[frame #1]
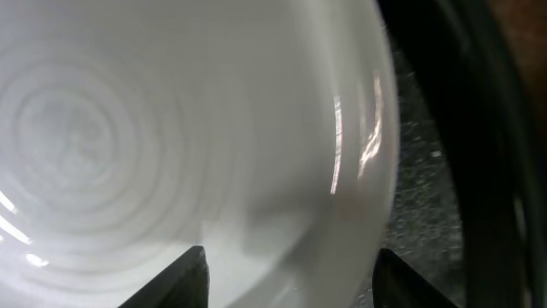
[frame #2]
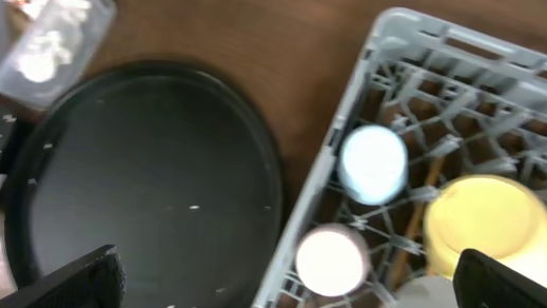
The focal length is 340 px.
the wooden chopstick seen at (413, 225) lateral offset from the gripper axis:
right 14 cm
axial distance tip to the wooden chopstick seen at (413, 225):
23 cm
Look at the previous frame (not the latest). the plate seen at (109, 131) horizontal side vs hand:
left
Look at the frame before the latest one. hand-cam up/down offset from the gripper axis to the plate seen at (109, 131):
up 3 cm
